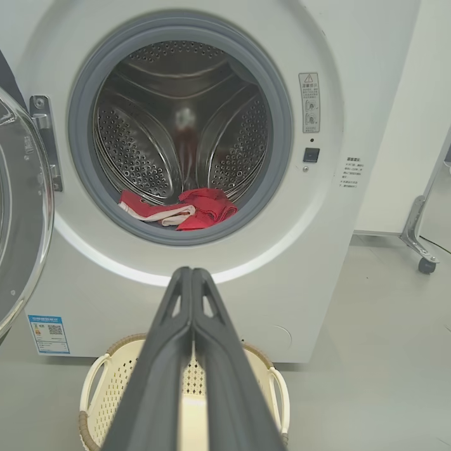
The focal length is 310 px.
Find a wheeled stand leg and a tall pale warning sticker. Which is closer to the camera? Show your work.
Wheeled stand leg: at (427, 262), depth ≈ 108.9 cm
Tall pale warning sticker: at (309, 78), depth ≈ 41.3 cm
Compare the depths: 41.3 < 108.9
Closer: tall pale warning sticker
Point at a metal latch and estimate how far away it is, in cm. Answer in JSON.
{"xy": [38, 102], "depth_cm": 43.7}
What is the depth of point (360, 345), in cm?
77.4
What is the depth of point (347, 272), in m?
1.078
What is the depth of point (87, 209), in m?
0.514
